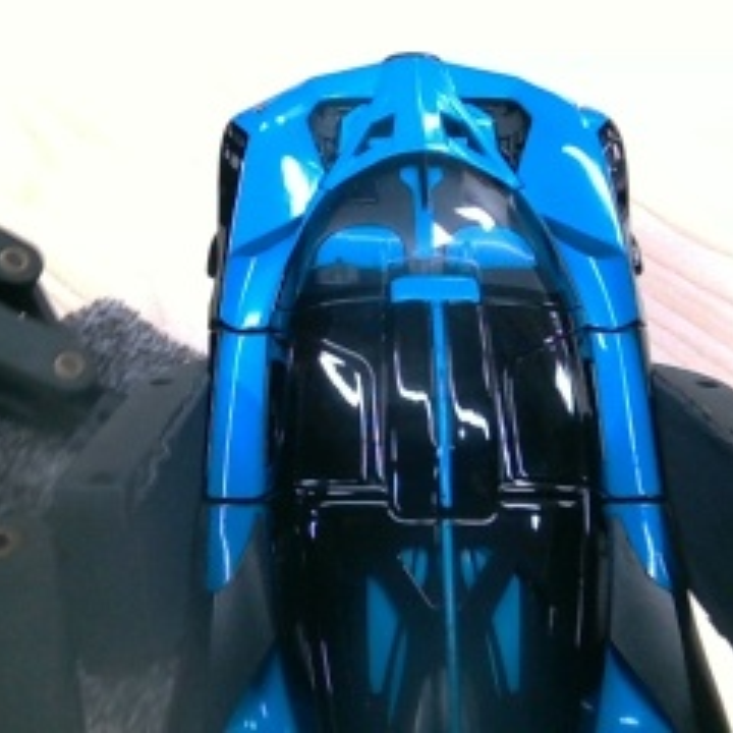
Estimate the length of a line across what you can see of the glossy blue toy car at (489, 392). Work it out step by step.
True span: about 5.4 cm
Edges: (215, 392), (645, 392)
Span in the image = 645 - 215 = 430 px
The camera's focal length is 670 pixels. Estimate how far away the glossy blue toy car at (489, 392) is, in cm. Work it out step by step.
Depth = focal length * true span / span in the image = 670 * 5.4 / 430 = 8.4 cm
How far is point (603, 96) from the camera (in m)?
0.230
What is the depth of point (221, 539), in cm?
7.9
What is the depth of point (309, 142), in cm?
9.5
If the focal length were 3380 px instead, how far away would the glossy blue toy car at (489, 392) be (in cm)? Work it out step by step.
Depth = focal length * true span / span in the image = 3380 * 5.4 / 430 = 42.4 cm
